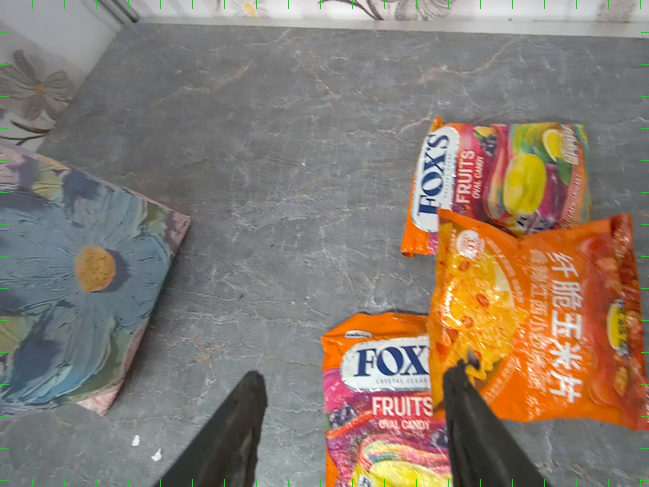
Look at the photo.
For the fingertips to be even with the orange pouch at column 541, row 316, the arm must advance 9.6 cm.
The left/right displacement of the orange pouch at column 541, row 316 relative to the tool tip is 12.5 cm right.
